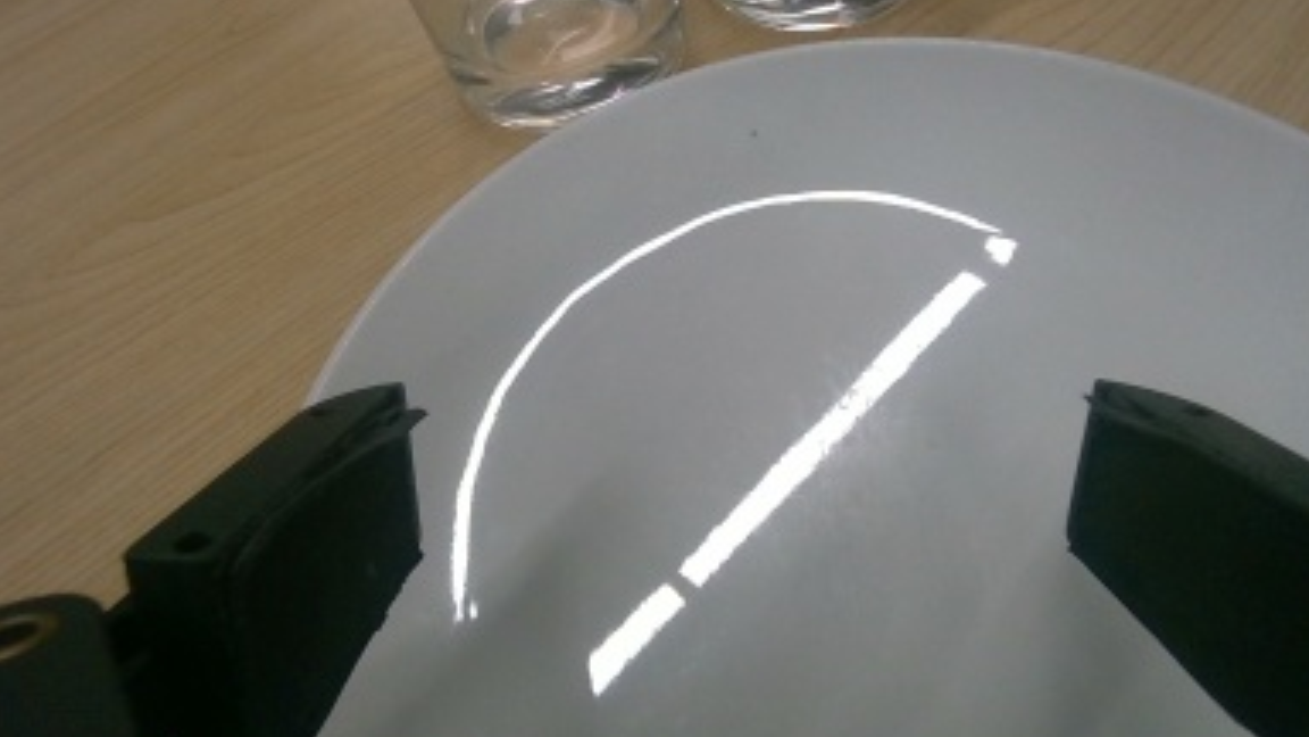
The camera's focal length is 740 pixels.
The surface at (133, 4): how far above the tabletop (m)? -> 0.000
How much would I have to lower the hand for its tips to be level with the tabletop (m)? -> 0.027
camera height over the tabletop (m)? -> 0.130
